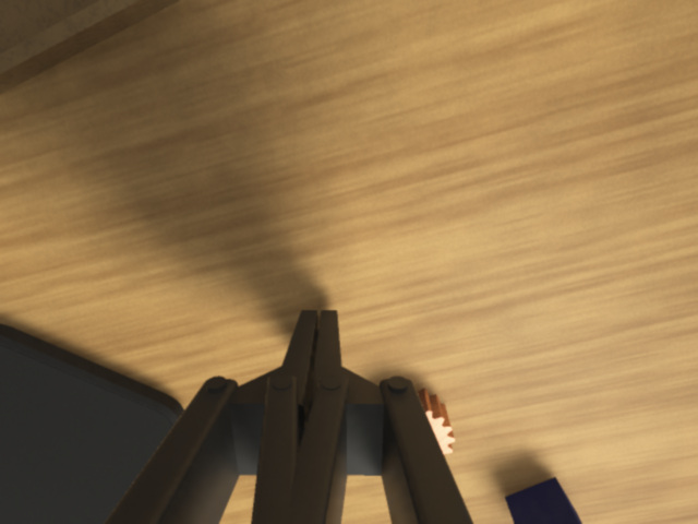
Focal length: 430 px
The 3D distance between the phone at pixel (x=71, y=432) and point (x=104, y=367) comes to one inch.
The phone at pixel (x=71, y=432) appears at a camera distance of six inches.
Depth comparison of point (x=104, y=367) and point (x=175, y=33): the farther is point (x=104, y=367).
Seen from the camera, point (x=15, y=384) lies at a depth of six inches.
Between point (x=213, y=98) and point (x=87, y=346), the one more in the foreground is point (x=213, y=98).
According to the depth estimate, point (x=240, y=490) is seven inches from the camera.
